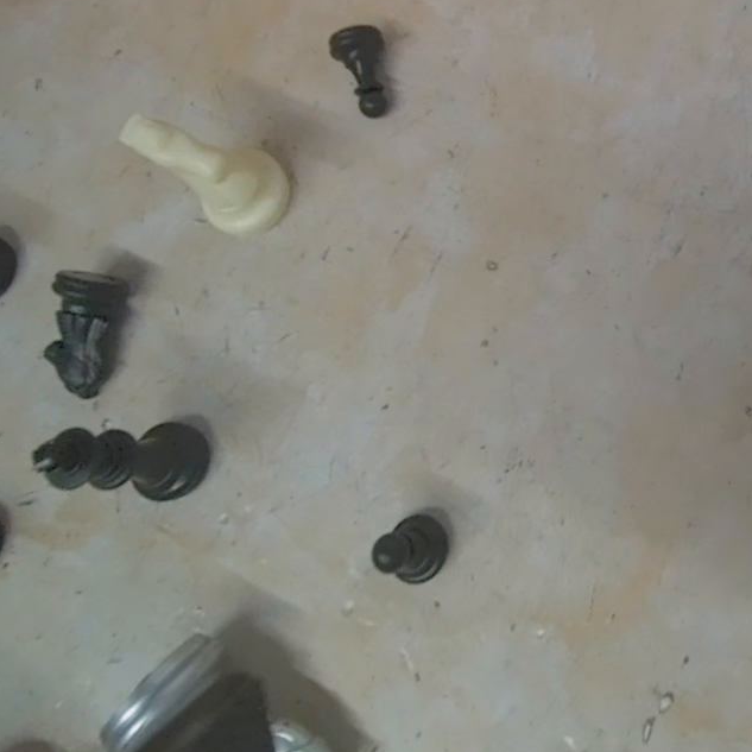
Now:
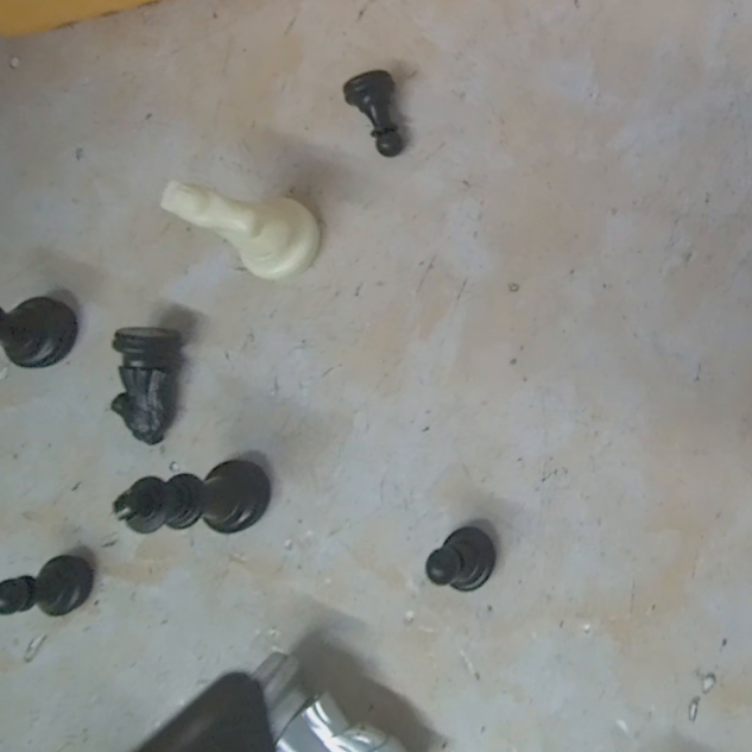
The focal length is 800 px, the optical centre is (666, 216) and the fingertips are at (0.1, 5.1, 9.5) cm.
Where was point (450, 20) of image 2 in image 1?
out of view
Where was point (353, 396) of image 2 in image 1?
[309, 365]
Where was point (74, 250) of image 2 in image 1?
[21, 184]
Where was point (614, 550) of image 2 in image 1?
[576, 552]
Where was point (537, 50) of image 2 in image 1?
[537, 23]
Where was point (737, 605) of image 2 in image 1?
[702, 621]
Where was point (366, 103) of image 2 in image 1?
[352, 59]
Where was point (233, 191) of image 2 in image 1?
[200, 134]
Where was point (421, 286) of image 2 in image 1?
[393, 256]
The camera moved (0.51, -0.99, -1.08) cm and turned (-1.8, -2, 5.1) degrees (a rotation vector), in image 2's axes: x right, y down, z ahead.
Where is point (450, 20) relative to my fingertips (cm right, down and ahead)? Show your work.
Match in image 1: out of view, so can't triangulate
Depth by eye ≈ 25.9 cm
Right of the camera ≈ -7.0 cm
Down from the camera ≈ -5.9 cm
Offset = (right, down, depth) − fingertips = (-7.0, -5.9, 25.9) − (0.1, 5.1, 9.5) = (-7.1, -11.0, 16.4) cm
Between the fingers? no
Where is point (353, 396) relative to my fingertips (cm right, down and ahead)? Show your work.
Match in image 1: (309, 365)
Lens distortion: small, but non-square pixels can throw off triangulation
Depth by eye ≈ 23.7 cm
Right of the camera ≈ -9.3 cm
Down from the camera ≈ 5.0 cm
Offset = (right, down, depth) − fingertips = (-9.3, 5.0, 23.7) − (0.1, 5.1, 9.5) = (-9.4, -0.1, 14.2) cm
Between the fingers? no
